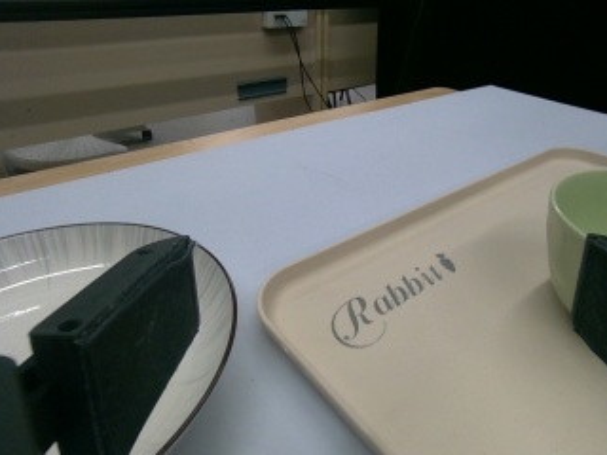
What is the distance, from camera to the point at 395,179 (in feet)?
1.212

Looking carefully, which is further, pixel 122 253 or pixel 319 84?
pixel 319 84

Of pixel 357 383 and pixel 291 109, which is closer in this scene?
pixel 357 383

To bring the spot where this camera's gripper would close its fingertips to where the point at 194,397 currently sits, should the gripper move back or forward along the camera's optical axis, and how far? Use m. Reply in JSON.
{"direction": "forward", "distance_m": 0.050}

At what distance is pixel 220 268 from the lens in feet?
0.698

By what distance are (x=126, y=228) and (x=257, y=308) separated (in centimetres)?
9.0

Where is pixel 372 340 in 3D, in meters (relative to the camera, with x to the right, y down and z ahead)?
(0.036, 0.058, 0.208)

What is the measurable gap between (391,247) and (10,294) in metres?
0.219

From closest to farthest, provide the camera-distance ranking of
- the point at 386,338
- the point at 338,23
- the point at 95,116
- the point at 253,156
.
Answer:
the point at 386,338 < the point at 253,156 < the point at 95,116 < the point at 338,23

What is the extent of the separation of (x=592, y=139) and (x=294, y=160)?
1.149 ft

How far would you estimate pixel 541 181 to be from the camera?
357 mm

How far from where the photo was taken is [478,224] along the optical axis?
298mm

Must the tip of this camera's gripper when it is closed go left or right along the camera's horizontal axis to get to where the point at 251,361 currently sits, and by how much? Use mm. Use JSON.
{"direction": "left", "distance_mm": 45}

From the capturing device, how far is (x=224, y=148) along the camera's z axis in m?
0.432

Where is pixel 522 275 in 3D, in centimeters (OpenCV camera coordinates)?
(13.7, 3.0, 24.6)

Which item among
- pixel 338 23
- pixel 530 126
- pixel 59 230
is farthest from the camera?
pixel 338 23

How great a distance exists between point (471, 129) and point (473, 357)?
361 millimetres

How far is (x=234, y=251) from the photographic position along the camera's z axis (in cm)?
28.0

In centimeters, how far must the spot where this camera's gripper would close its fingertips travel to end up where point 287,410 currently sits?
10.1

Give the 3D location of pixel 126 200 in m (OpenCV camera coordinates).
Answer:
(-0.141, -0.022, 0.343)

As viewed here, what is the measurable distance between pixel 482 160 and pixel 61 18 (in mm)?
924

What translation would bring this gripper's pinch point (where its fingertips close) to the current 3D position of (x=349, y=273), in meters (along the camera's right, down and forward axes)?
(0.009, 0.021, 0.141)

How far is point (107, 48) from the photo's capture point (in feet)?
3.919

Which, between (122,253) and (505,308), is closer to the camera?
(505,308)

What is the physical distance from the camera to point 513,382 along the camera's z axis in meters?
0.182

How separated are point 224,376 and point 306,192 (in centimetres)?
18.8

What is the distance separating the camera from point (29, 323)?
221 millimetres
